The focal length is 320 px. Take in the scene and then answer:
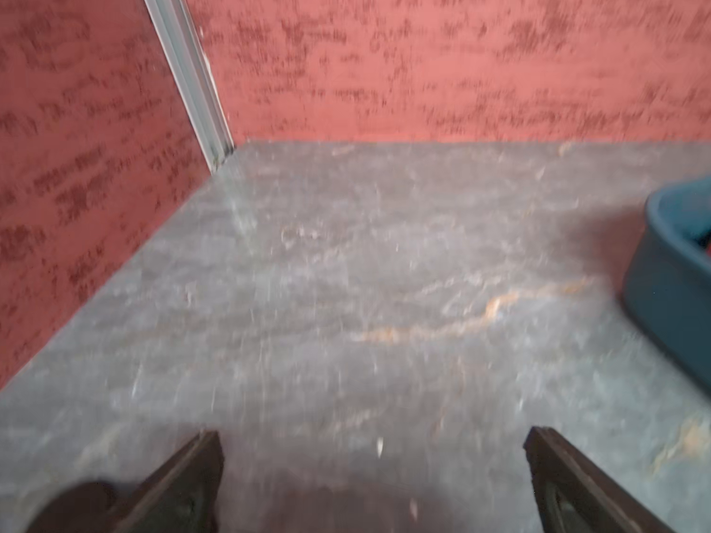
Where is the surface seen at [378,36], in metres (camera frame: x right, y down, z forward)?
(0.028, -0.256, 0.379)

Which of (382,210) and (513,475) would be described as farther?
(382,210)

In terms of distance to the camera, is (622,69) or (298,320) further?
(622,69)

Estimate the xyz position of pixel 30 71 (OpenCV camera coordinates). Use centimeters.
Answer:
(-26.3, -14.8, 27.6)

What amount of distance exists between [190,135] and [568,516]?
52.8cm

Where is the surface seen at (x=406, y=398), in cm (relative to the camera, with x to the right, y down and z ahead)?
(2.9, 7.0, 17.9)

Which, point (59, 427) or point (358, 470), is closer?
point (358, 470)

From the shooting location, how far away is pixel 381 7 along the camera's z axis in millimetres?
360

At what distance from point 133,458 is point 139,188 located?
11.98 inches

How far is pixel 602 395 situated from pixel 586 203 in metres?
0.195

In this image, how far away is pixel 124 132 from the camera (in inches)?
14.17

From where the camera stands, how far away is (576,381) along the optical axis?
17.5 cm

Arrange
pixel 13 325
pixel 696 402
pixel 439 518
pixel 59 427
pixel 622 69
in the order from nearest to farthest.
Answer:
pixel 439 518
pixel 696 402
pixel 59 427
pixel 13 325
pixel 622 69

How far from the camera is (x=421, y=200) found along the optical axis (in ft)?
1.053

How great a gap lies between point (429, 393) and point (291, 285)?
12.8 centimetres

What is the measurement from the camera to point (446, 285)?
23.7 centimetres

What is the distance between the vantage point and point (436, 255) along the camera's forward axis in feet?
0.859

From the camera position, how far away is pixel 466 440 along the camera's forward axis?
16.1 cm

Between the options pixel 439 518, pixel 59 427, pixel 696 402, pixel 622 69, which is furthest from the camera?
pixel 622 69

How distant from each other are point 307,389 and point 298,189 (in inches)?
8.91

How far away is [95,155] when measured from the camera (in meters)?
0.331

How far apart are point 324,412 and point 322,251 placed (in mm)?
132

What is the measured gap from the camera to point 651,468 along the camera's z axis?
0.467ft
